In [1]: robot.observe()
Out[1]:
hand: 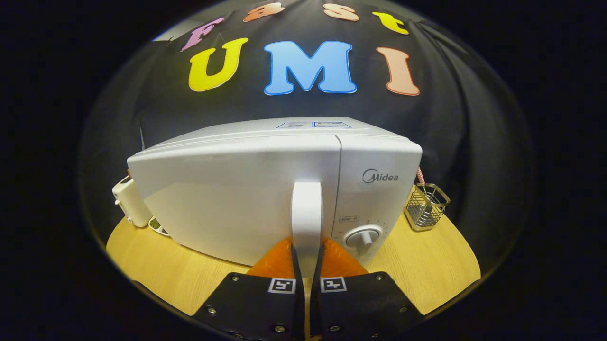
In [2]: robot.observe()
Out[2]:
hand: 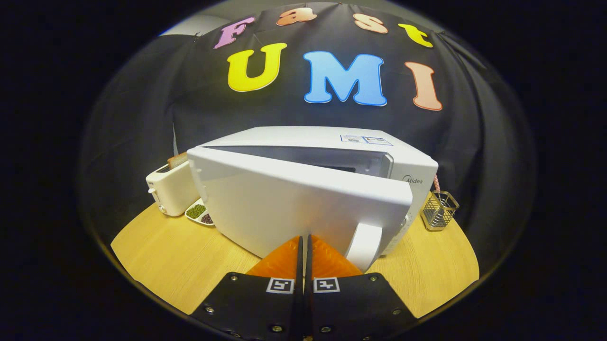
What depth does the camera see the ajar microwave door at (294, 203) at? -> About 0.137 metres.
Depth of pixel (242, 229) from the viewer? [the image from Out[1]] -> About 0.146 metres.
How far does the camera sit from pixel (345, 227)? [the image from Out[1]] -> About 0.137 metres.
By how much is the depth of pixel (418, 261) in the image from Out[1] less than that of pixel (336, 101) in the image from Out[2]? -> 0.355 metres.
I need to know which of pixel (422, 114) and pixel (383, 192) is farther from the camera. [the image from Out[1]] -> Pixel (422, 114).
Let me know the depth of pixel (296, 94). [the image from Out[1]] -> About 0.494 metres.
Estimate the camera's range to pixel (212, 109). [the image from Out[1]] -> About 0.504 metres.
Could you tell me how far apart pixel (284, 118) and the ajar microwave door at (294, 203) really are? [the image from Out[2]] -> About 0.588 metres.
